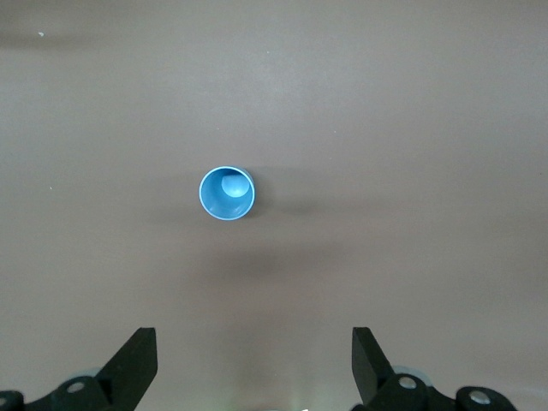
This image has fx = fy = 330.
### Would the surface at x=242, y=331 be farther from the viewpoint than the surface at x=96, y=137?
Yes

### Would the surface at x=263, y=314 be farther from the viewpoint than the surface at x=432, y=118?
Yes

### If you stretched a string from the surface at x=263, y=314 straight to the surface at x=64, y=177, how long would it be?
43 centimeters

### Find the distance between the surface at x=64, y=177 and the camera.
57 centimeters

